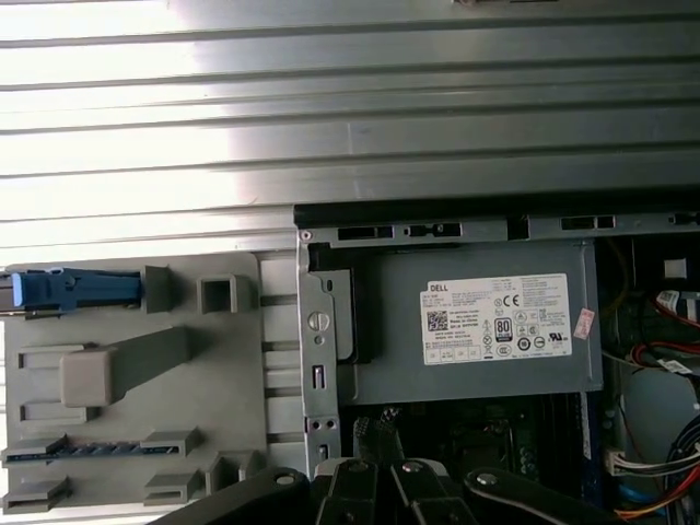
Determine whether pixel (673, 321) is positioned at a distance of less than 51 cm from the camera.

yes

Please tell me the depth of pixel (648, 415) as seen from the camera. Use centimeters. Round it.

37

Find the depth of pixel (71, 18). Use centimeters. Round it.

38

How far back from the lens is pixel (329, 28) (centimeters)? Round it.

38

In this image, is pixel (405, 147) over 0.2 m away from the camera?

yes

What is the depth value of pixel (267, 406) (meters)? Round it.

0.37

